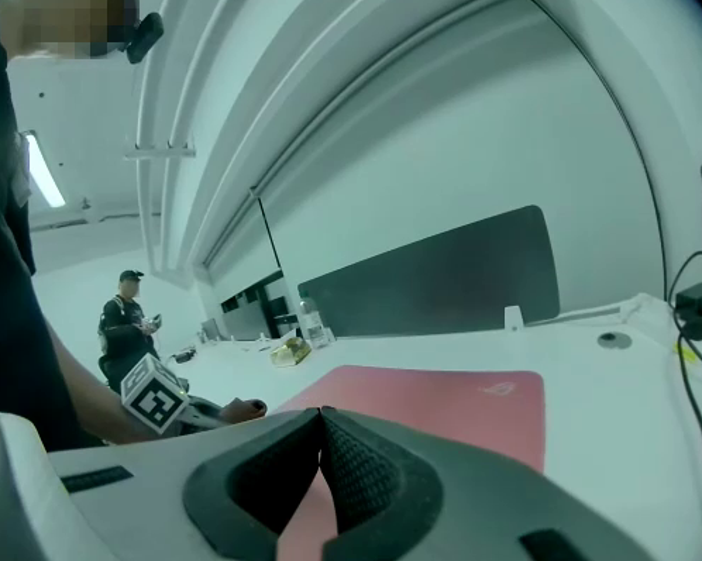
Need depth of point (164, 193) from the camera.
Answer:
4.1 feet.
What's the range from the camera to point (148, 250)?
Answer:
6.2 feet.
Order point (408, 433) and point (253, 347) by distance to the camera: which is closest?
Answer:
Point (408, 433).
